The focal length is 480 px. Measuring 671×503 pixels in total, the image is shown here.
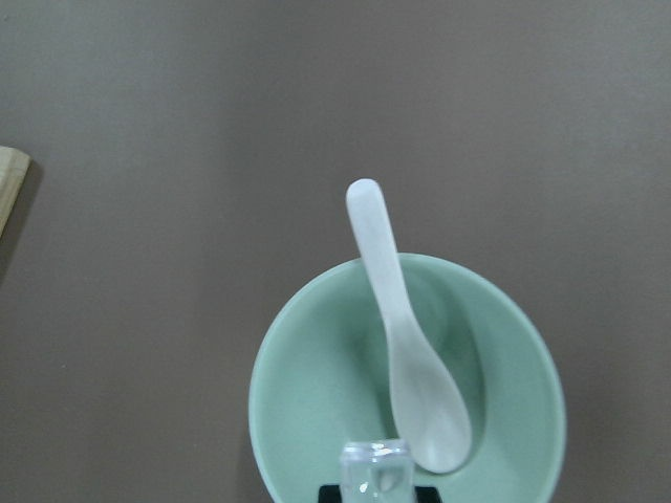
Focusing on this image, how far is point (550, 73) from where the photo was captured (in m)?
0.29

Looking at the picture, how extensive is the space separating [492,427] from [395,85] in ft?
0.69

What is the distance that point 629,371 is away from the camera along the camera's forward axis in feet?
0.79

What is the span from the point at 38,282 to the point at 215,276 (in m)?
0.14

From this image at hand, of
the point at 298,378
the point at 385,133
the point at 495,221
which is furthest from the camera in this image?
the point at 385,133

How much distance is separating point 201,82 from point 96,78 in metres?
0.09

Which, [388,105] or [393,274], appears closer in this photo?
[393,274]

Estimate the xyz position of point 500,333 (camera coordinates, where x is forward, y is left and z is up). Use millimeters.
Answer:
(220, -74, -38)

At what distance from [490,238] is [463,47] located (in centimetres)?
12.7

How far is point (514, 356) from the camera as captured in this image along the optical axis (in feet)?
0.71

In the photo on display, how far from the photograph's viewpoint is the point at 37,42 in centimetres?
40.4

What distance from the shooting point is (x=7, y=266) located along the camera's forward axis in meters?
0.35

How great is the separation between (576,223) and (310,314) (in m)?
0.15

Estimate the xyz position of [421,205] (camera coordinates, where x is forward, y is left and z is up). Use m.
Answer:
(0.287, -0.050, 0.026)

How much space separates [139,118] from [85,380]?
0.19 m

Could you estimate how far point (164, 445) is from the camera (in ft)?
0.94

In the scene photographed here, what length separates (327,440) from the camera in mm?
233

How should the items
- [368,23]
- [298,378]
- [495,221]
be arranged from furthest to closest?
[368,23], [495,221], [298,378]

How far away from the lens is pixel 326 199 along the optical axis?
0.30 m

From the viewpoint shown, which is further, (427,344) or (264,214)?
(264,214)

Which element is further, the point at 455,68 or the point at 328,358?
the point at 455,68

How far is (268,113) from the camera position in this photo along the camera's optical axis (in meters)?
0.33

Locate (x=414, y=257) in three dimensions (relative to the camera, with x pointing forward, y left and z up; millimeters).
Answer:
(223, -36, -3)
